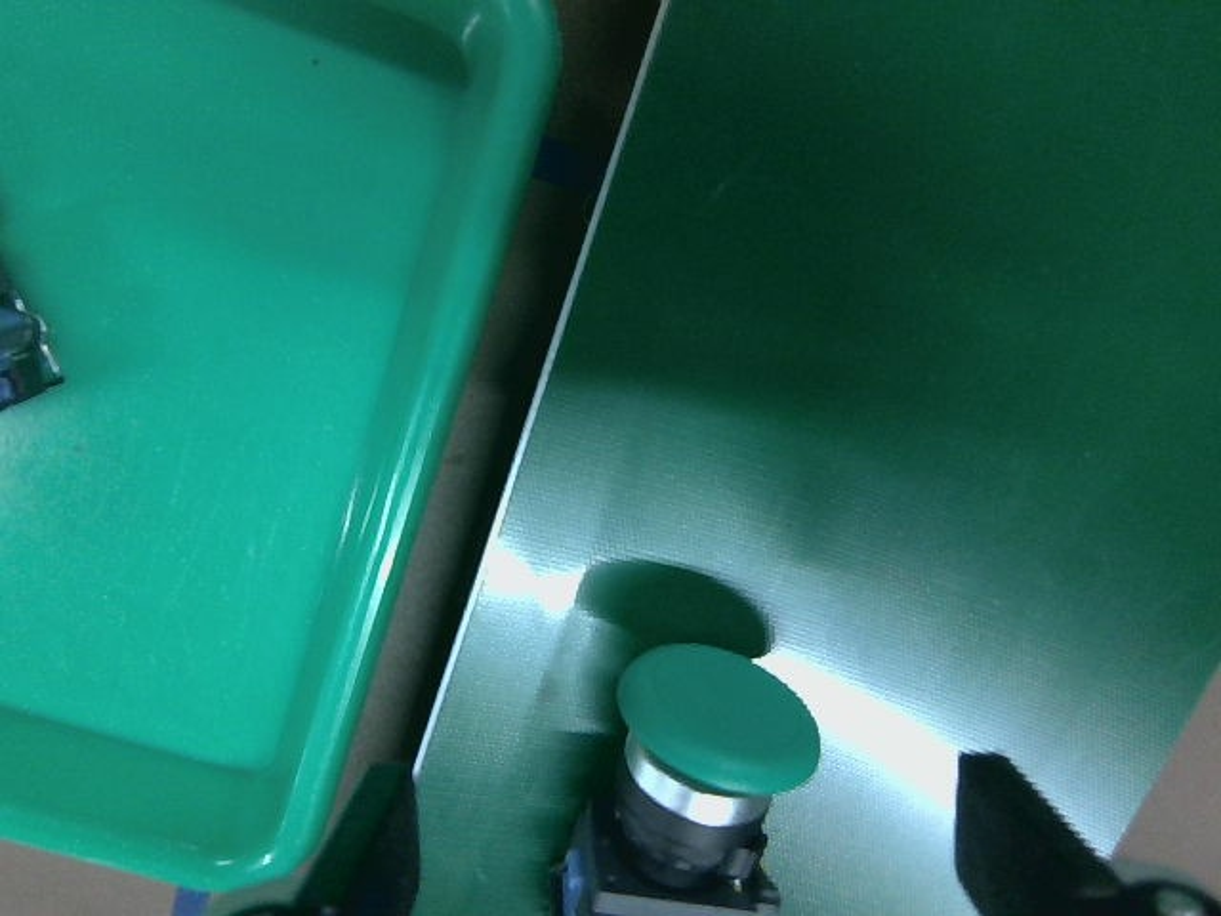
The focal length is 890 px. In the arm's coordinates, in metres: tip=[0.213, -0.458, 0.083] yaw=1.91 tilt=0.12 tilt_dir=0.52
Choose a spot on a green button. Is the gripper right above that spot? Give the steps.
Green button: at (716, 712)
Where the gripper would land: (679, 775)
Gap right in the picture ≈ 0.008 m
Gap up in the picture ≈ 0.008 m
Picture right, in the arm's axes = (cos(yaw), sin(yaw)) = (cos(1.91), sin(1.91)) = (-0.333, 0.943)
Picture up, in the arm's axes = (-sin(yaw), cos(yaw)) = (-0.943, -0.333)
Move = gap right × picture right + gap up × picture up = 0.008 × (-0.333, 0.943) + 0.008 × (-0.943, -0.333) = (-0.010, 0.005) m
Target = tip + move = (0.213, -0.458) + (-0.010, 0.005) = (0.203, -0.453) m
Length of the move = √((-0.010)² + 0.005²) = 0.011 m
Lined up (within 0.02 m)? 0.011 < 0.02, so yes
